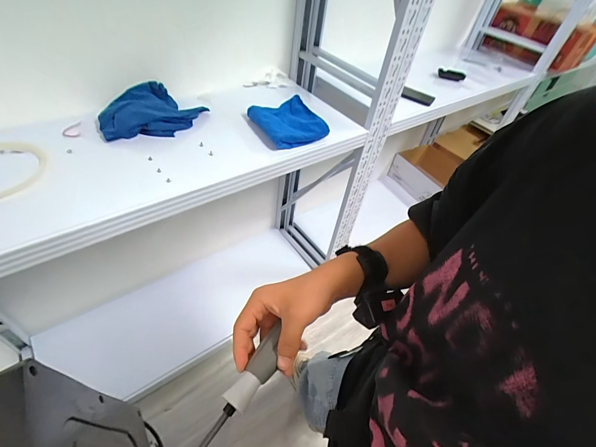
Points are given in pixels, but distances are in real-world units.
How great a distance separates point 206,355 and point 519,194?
1.223 meters

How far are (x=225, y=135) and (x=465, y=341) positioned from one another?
0.724 m

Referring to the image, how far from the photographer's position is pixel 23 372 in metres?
0.294

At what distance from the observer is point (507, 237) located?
23.4cm

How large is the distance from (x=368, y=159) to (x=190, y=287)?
0.939 meters

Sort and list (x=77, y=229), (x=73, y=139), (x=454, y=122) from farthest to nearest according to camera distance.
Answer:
(x=454, y=122) → (x=73, y=139) → (x=77, y=229)

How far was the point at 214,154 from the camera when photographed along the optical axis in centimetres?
76.0

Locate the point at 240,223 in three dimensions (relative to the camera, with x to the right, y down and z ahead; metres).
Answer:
(-0.275, -0.001, 1.484)

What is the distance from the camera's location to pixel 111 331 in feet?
4.294

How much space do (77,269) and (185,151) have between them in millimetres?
755

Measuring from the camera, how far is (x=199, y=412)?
3.761 ft

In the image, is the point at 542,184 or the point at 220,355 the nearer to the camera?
the point at 542,184

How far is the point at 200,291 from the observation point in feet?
4.609

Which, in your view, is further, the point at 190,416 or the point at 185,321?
the point at 185,321

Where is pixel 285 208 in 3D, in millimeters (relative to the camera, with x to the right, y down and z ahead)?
(-60, -77, 1538)

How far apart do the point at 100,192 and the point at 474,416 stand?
800 mm

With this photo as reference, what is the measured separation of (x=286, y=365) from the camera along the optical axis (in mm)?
316

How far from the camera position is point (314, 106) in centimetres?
113.0

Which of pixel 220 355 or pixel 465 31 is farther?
pixel 465 31

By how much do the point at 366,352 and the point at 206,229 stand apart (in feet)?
3.395

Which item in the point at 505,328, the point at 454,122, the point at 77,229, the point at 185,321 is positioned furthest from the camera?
the point at 454,122

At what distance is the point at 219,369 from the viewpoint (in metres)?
1.275

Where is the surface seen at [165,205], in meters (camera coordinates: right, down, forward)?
(-0.271, -0.037, 0.634)
